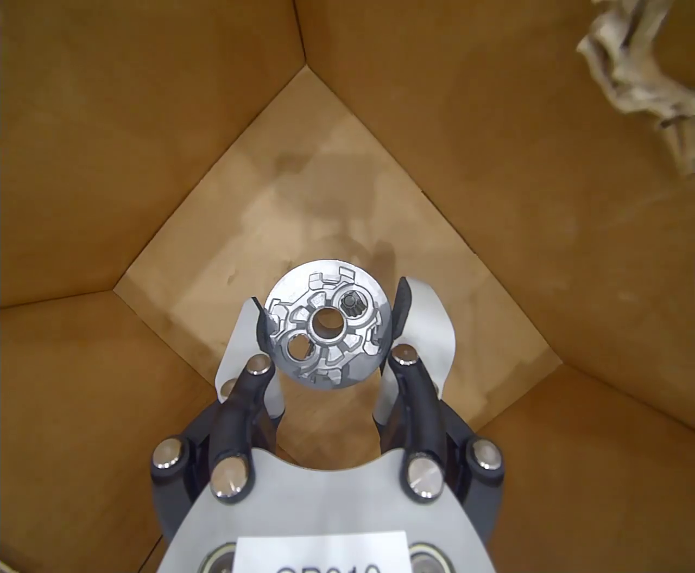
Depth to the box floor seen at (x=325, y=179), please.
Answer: Around 7.0 inches.
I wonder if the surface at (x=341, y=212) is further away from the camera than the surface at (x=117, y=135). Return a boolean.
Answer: true
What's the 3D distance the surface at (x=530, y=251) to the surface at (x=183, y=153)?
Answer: Around 7.6 inches.
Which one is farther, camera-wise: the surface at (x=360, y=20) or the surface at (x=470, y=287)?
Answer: Looks like the surface at (x=470, y=287).
